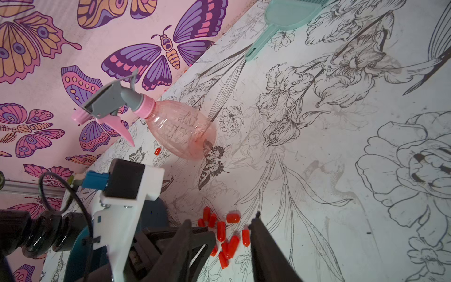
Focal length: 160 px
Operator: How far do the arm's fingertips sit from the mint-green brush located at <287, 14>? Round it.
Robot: 14 inches
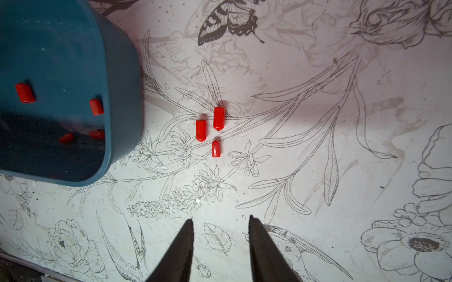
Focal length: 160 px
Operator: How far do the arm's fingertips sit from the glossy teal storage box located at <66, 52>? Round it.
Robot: 11 inches
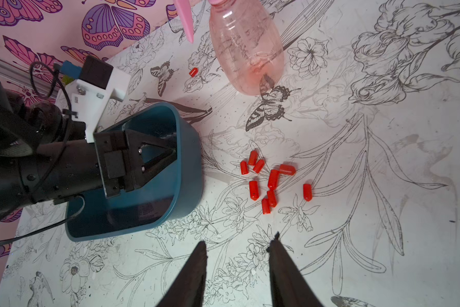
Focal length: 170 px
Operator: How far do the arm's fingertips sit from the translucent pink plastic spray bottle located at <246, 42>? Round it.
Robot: 8 inches
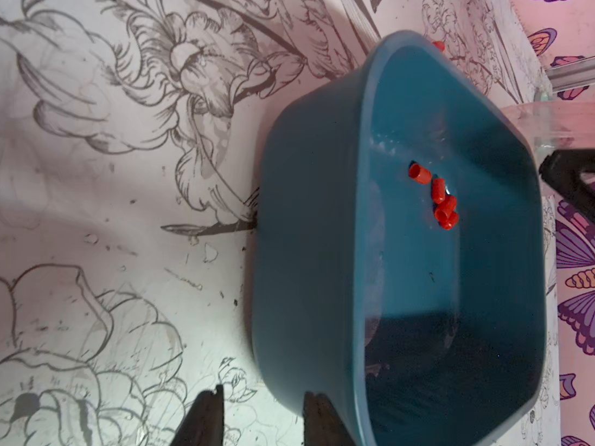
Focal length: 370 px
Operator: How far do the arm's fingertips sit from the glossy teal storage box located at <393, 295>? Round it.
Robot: 7 inches
